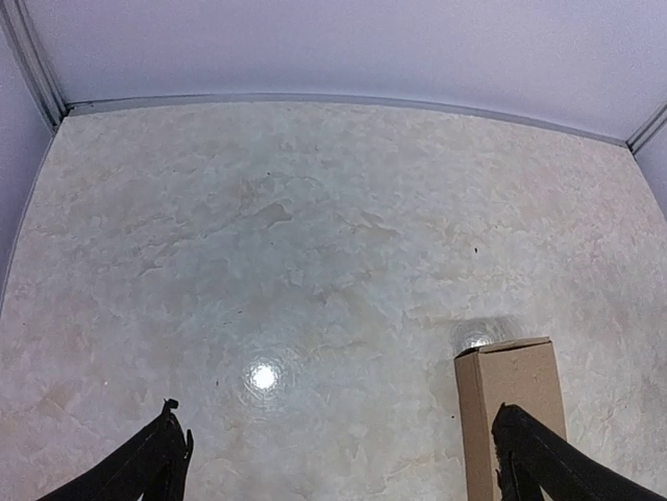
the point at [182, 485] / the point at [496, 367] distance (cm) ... 29
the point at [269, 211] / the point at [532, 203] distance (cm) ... 37
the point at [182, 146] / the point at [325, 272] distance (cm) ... 25
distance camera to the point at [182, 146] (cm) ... 43
